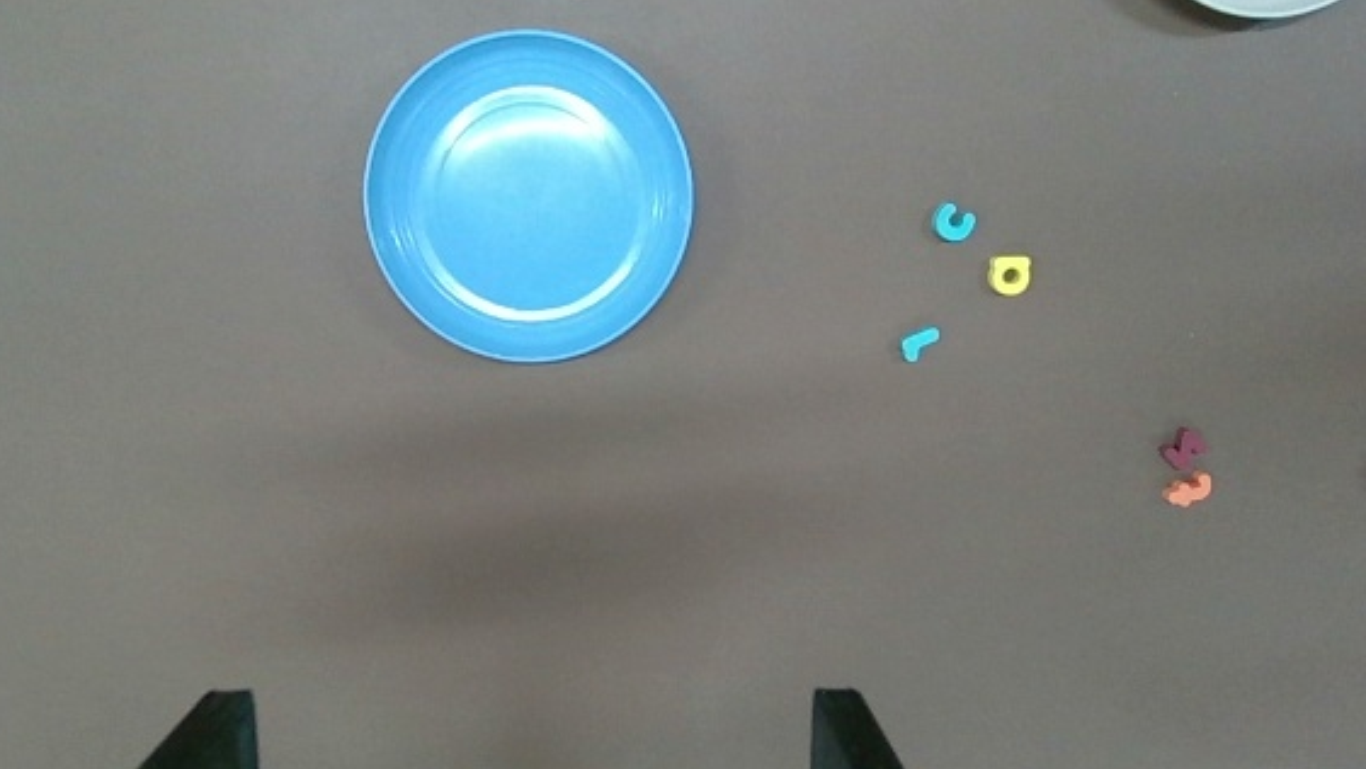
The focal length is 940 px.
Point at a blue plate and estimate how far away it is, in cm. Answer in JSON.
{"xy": [527, 185], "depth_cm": 58.2}
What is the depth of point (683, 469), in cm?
62.6
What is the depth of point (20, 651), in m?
0.627
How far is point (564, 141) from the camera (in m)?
0.578
